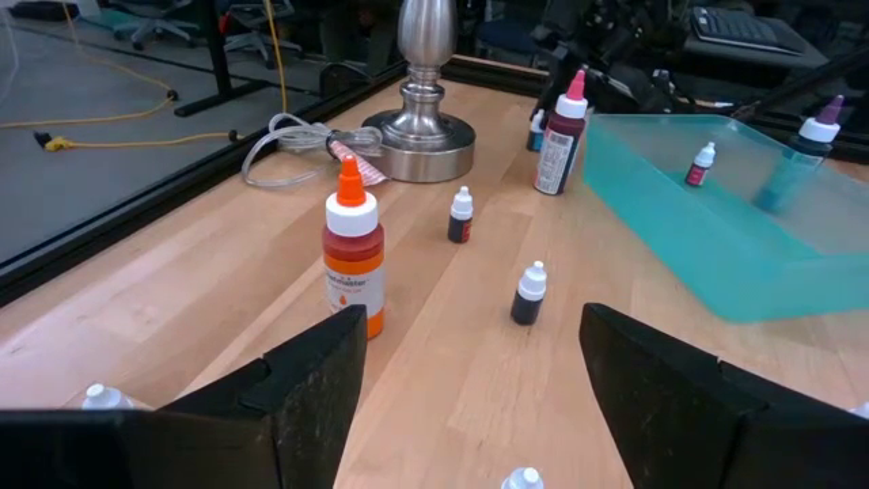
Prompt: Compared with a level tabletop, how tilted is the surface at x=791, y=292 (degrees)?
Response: 85

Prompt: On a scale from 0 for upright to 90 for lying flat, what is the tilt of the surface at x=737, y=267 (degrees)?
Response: 7

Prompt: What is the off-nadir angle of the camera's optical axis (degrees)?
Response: 53

